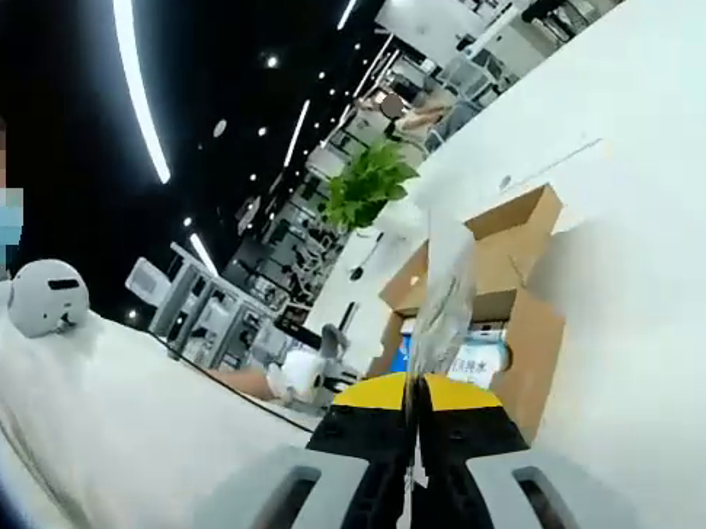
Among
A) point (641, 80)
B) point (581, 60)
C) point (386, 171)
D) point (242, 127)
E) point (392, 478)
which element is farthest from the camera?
point (242, 127)

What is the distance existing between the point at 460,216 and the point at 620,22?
744 millimetres

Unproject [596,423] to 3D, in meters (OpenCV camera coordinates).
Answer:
(0.216, 0.159, 0.193)

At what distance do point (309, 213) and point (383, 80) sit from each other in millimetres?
2823

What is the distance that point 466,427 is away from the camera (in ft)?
0.24

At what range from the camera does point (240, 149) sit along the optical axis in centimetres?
378.7

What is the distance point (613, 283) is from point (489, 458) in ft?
1.05

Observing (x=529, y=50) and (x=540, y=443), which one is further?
(x=529, y=50)

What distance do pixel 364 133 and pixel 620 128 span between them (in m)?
5.32

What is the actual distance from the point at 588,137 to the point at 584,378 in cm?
41.8

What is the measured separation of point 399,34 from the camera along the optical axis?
14.657 feet

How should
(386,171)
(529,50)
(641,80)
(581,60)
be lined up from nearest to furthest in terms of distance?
(641,80), (581,60), (386,171), (529,50)

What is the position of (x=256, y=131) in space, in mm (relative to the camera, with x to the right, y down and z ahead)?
(-1398, -1787, 3864)

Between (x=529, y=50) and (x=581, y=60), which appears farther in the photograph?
(x=529, y=50)

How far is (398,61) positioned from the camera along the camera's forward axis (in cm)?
488.7

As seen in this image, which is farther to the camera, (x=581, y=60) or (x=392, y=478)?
(x=581, y=60)

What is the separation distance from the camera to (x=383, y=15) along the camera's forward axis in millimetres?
4270

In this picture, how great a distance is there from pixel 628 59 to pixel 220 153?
153.93 inches

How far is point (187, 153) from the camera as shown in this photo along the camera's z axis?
280.7 centimetres

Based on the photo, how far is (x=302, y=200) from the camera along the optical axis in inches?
211.13

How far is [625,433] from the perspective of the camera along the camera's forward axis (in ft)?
0.52

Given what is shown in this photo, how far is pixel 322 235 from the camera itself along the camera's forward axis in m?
5.46

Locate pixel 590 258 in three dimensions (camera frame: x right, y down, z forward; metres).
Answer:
(0.292, -0.001, 0.301)
